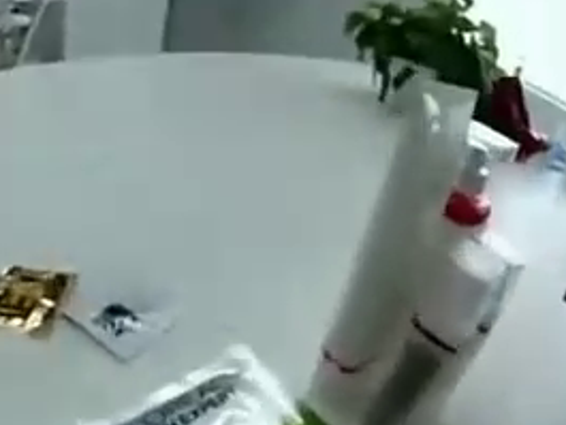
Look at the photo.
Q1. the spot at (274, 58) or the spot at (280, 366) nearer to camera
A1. spot at (280, 366)

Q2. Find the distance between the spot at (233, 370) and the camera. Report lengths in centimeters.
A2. 25.8

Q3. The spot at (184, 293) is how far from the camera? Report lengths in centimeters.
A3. 31.4

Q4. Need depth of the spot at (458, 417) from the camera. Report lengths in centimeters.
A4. 26.4

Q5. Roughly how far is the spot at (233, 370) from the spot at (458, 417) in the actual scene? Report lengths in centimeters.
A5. 15.4

